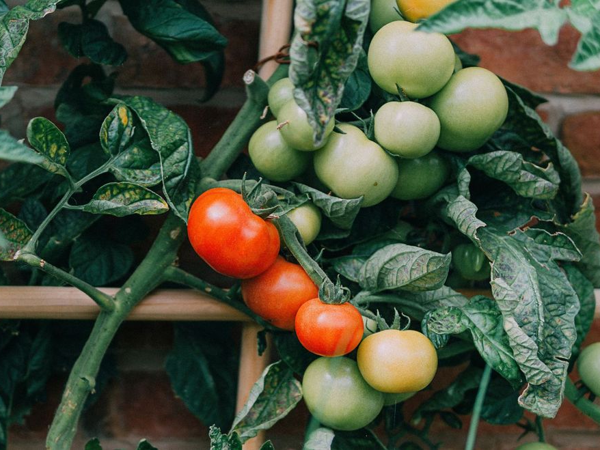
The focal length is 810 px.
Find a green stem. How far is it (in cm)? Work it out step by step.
Location: (212, 292)
Endpoints: (166, 268), (279, 328)
Span in the image = sqrt((279 - 166)**2 + (328 - 268)**2) = 128 px
True span ~ 9.9 cm
Depth = focal length * true span / span in the image = 810 * 9.9 / 128 = 62.6 cm
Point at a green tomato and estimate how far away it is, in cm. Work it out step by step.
Location: (410, 59)
Endpoints: (369, 48), (453, 72)
Span in the image = sqrt((453 - 369)**2 + (72 - 48)**2) = 87 px
True span ~ 5.9 cm
Depth = focal length * true span / span in the image = 810 * 5.9 / 87 = 54.9 cm
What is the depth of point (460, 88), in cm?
56.3
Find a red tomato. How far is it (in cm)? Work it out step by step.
Location: (232, 234)
Endpoints: (193, 202), (268, 268)
Span in the image = sqrt((268 - 193)**2 + (268 - 202)**2) = 100 px
True span ~ 6.7 cm
Depth = focal length * true span / span in the image = 810 * 6.7 / 100 = 54.3 cm
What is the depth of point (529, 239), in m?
0.60
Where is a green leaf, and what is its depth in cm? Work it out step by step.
Location: (204, 371)
Endpoints: (194, 322), (216, 425)
Span in the image = sqrt((216 - 194)**2 + (425 - 322)**2) = 105 px
True span ~ 8.8 cm
Depth = focal length * true span / span in the image = 810 * 8.8 / 105 = 67.9 cm
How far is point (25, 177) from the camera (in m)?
0.65
